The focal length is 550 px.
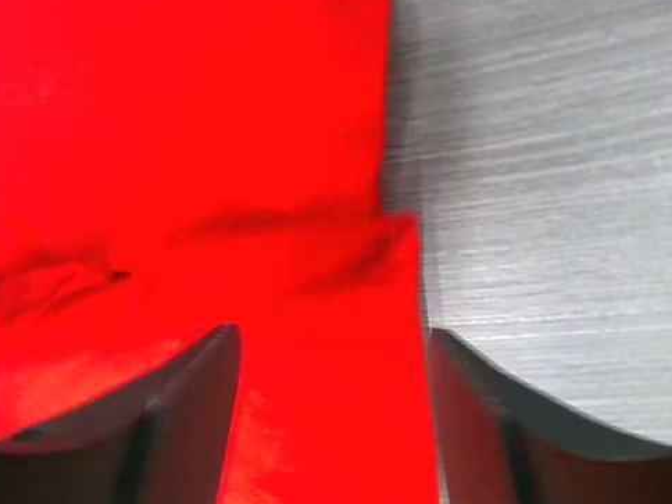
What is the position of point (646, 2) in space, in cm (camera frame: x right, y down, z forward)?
(9.0, -7.3, 15.8)

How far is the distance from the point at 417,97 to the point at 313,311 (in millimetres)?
88

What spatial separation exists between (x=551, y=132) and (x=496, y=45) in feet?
0.11

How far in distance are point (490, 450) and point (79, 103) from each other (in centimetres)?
19.7

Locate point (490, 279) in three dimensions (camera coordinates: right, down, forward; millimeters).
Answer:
(57, 10, 201)

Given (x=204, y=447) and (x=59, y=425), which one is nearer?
(x=59, y=425)

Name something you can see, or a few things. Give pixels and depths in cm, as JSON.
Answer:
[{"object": "red cloth", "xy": [172, 120], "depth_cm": 20.3}]

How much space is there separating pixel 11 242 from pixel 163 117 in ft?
0.34

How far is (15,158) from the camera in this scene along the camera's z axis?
0.745ft

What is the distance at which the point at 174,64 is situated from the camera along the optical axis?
0.20m

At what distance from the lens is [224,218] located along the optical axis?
20.8cm

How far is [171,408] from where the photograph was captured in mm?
87

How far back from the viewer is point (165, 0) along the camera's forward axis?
0.19 meters

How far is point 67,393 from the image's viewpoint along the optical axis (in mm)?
267

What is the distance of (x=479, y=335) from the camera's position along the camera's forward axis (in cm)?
21.0

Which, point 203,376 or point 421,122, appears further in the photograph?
point 421,122

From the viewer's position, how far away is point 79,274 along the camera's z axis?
239 mm

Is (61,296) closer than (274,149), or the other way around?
(274,149)
